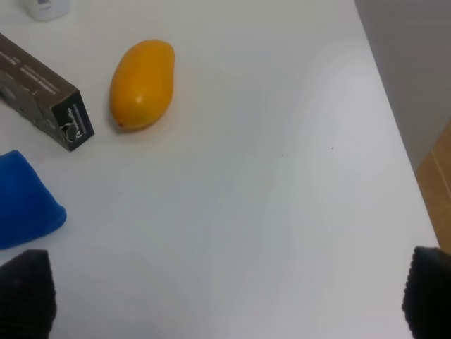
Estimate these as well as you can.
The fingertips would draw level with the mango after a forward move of 341 millimetres.
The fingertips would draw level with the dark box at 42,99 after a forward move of 303 millimetres.
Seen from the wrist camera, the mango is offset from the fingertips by 88 millimetres to the left.
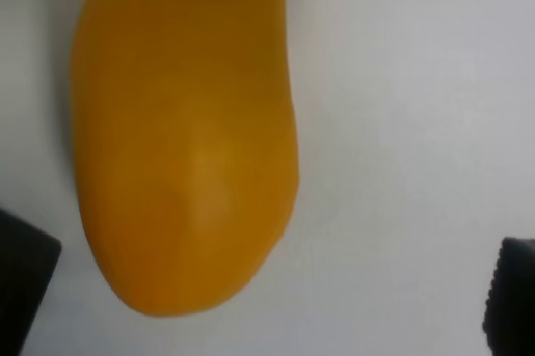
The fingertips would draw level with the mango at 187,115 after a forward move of 48 millimetres.
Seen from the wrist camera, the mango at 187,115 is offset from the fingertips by 11 millimetres to the left.
